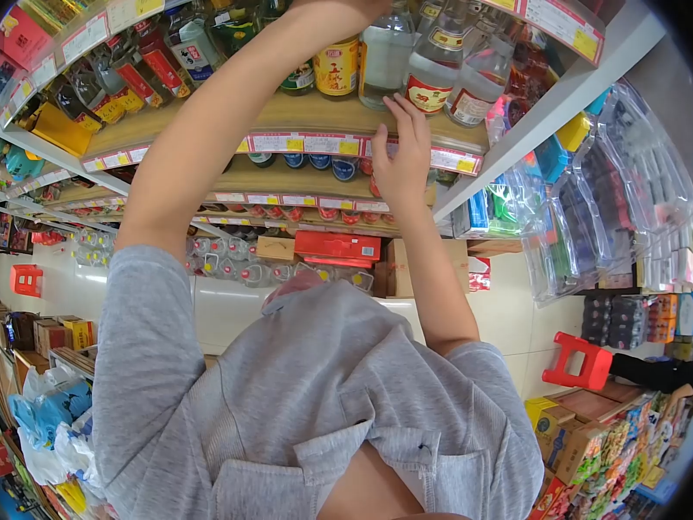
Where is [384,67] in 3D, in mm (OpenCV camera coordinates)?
(82, -380, 425)

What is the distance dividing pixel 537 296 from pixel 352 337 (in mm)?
341

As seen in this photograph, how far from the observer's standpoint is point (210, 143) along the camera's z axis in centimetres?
18.3

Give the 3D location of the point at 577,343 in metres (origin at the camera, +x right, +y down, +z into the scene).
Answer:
(2.072, 0.712, 1.610)

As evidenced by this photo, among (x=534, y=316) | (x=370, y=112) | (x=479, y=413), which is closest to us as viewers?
(x=479, y=413)

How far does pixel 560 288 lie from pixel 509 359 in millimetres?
1777

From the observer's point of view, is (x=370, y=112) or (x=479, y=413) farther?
(x=370, y=112)

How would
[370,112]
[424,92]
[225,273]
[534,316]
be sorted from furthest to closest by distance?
[534,316] → [225,273] → [370,112] → [424,92]

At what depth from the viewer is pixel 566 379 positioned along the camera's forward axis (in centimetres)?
157.5

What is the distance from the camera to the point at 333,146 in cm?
39.1

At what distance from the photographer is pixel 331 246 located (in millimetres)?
1092

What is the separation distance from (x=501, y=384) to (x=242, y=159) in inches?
31.02

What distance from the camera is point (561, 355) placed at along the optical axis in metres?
1.623

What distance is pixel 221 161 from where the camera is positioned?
0.213 m

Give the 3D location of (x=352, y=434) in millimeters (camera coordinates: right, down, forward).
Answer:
(6, 129, 168)

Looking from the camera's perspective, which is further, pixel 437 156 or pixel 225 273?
pixel 225 273

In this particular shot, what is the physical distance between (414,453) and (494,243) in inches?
38.53

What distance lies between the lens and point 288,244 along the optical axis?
4.166 ft

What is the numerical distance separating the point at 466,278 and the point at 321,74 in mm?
871

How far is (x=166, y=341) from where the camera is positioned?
16.9 centimetres

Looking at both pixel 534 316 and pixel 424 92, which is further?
pixel 534 316

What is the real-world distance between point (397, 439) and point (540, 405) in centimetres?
229.2

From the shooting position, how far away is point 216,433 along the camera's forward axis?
148 mm
